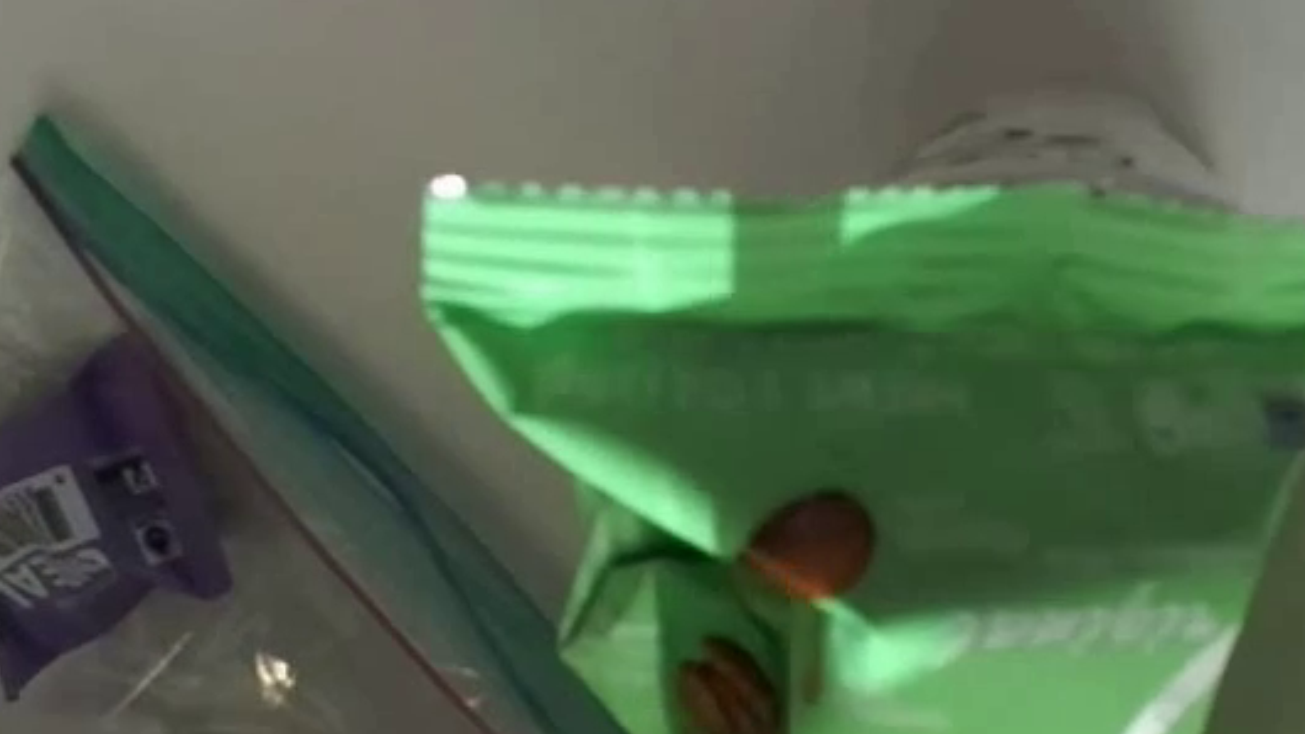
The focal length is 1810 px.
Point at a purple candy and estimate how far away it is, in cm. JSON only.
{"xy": [60, 501], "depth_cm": 31.5}
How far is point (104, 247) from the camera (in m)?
0.31
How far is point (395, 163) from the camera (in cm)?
30.5
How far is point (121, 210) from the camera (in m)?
0.31
